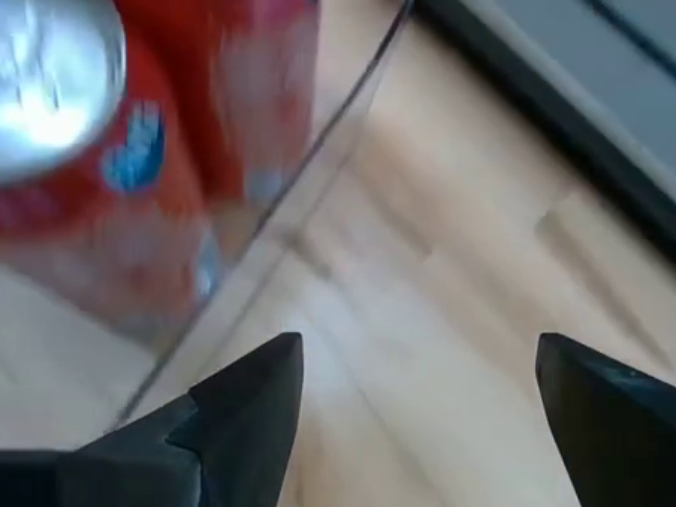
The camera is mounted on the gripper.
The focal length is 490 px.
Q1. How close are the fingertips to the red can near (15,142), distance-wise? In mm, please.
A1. 92 mm

